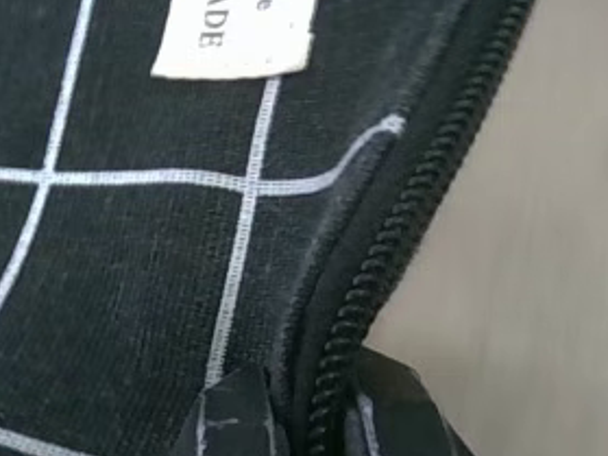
Prompt: How far would I have to move to get from pixel (110, 1) to pixel (70, 300) in a straight line?
[A] 2.7 centimetres
[B] 4.9 centimetres
[C] 0.8 centimetres
[D] 1.5 centimetres
Response: B

Prompt: What depth would a depth sensor at the camera report for pixel (192, 53)?
[A] 12.3 centimetres
[B] 48.2 centimetres
[C] 24.4 centimetres
[D] 6.2 centimetres
Response: A

Prompt: I want to know how far pixel (556, 361) is from pixel (338, 88).
[A] 1.1 centimetres
[B] 4.1 centimetres
[C] 2.1 centimetres
Response: B

Prompt: What distance separates pixel (110, 1) from the camera?
[A] 13.3 centimetres
[B] 7.7 centimetres
Response: A

Prompt: distance camera pixel (511, 452)
[A] 9.2 centimetres
[B] 15.1 centimetres
[C] 24.8 centimetres
Response: A

